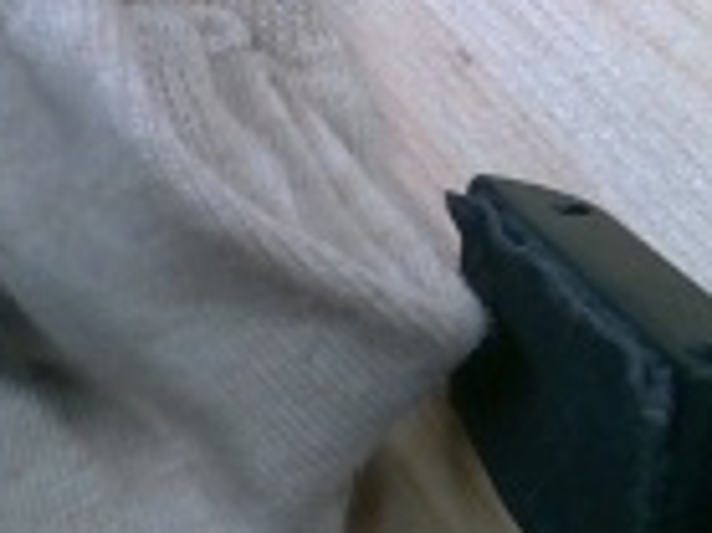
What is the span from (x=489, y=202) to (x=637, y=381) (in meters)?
0.02

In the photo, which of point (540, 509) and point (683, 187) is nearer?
point (540, 509)

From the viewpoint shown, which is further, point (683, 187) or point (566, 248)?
point (683, 187)

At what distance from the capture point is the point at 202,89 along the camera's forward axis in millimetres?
85

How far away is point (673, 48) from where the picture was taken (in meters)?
0.13

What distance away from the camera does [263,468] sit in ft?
0.27

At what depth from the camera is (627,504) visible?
0.244 ft

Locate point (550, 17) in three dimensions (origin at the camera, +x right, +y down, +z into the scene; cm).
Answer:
(2.1, -2.8, 12.8)

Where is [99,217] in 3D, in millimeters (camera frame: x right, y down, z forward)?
(-18, -3, 77)

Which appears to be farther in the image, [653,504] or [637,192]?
[637,192]

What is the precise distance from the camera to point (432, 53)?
0.13 meters

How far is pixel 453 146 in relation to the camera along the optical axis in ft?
0.41

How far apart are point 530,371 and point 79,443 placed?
3.3 cm

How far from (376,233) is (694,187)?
0.163 feet

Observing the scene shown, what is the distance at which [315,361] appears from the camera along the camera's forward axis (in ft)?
0.27

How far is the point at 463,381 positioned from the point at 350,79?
2.7 cm

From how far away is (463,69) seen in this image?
127 mm

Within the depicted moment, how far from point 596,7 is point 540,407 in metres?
0.06

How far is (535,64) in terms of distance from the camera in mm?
127

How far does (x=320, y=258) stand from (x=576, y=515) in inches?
0.94

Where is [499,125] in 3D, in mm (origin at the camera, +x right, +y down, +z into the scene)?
(15, -15, 125)
